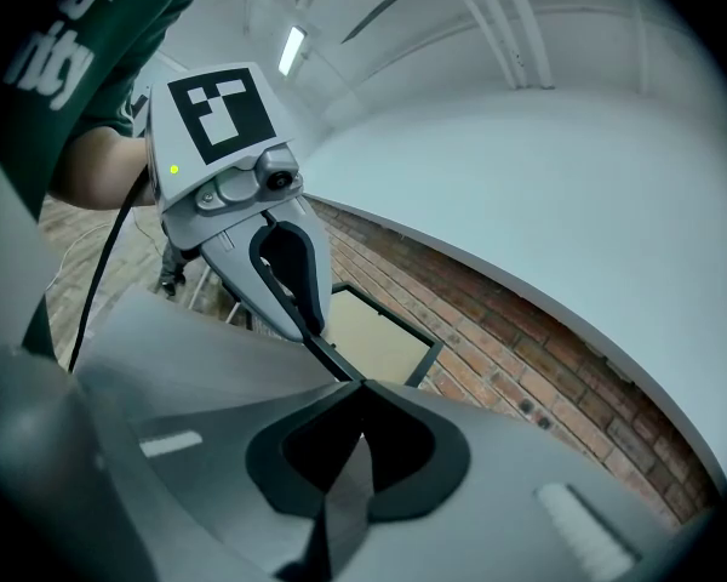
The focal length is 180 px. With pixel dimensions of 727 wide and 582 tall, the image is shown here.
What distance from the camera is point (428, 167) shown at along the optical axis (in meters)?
0.780

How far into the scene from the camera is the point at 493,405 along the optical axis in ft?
1.330

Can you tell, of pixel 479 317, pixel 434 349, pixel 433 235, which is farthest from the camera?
pixel 433 235

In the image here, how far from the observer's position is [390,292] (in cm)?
80.4

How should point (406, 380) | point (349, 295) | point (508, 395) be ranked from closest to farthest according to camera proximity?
point (406, 380) < point (349, 295) < point (508, 395)

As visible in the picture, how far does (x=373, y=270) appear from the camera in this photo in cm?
92.8

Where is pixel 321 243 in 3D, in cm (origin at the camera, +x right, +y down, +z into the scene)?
(-3.7, -4.2, 15.6)

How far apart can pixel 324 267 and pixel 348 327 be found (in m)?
0.067

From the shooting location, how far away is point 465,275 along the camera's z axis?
615 mm

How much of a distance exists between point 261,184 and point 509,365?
0.650 metres

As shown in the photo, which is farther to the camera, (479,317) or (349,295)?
(479,317)

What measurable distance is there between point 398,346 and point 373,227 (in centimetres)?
99.7

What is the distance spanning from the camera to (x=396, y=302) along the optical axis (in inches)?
30.10

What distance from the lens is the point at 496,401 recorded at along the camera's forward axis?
1.330 ft

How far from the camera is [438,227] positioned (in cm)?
61.9

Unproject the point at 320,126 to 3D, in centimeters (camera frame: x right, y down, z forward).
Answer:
(-91.9, -343.7, 304.8)

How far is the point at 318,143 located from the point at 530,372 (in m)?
4.604

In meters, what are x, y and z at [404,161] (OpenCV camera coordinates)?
(0.235, -0.759, 0.936)

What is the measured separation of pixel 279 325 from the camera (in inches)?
4.89

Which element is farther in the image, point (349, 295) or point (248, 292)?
point (349, 295)

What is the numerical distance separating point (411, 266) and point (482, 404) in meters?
0.587

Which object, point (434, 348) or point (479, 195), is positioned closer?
point (434, 348)

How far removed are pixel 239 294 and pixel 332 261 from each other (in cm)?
112.2
